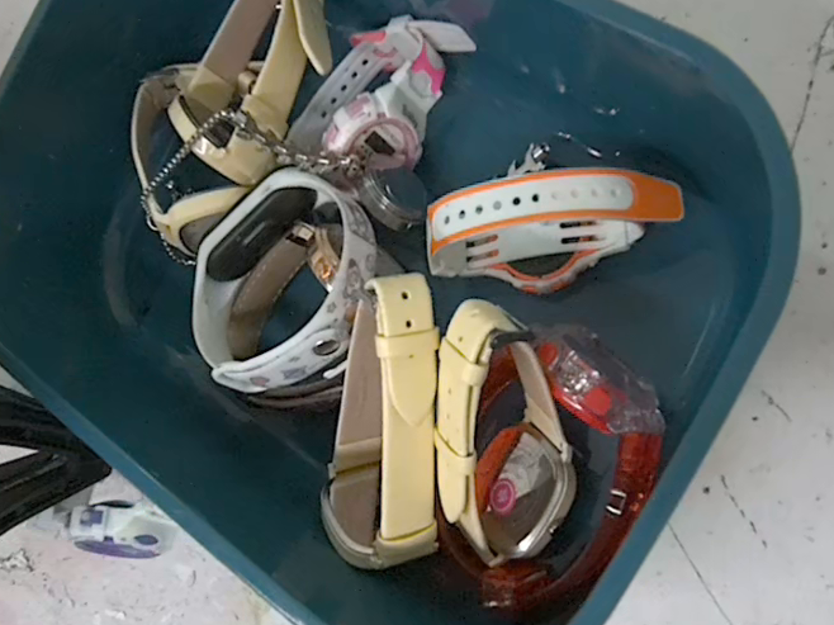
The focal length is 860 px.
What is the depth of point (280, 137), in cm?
28.2
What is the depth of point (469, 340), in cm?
21.4
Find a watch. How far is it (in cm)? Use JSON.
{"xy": [389, 417], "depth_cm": 22.6}
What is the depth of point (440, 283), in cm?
28.2
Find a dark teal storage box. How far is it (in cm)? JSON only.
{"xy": [67, 285], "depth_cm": 31.5}
